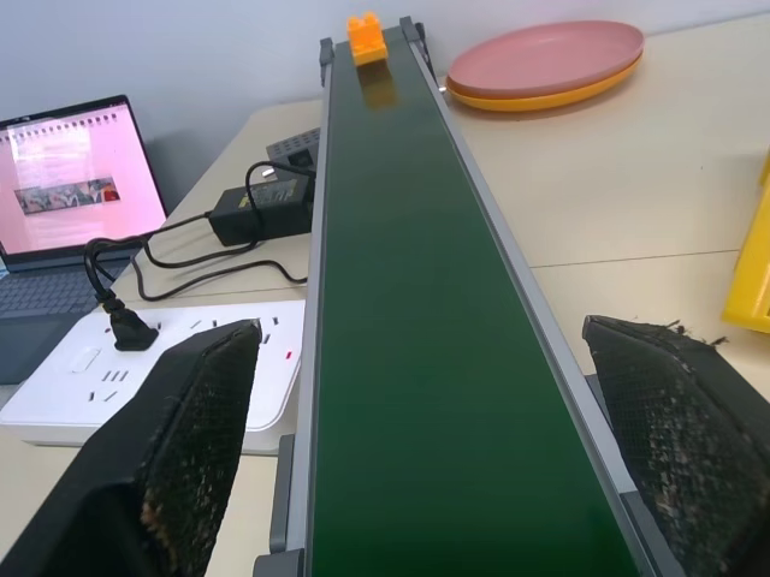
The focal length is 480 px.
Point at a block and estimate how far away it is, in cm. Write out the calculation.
Position in the image: (367, 36)
Endpoints: (350, 43), (381, 35)
Apparent size = √((381 - 350)² + (43 - 35)²) = 32 px
Physical size ≈ 3.4 cm
Distance from the camera = focal length · physical size / apparent size = 480 · 3.4 / 32 = 51.0 cm
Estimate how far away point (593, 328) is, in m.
0.10
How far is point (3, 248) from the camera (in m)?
0.92
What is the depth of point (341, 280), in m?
0.22
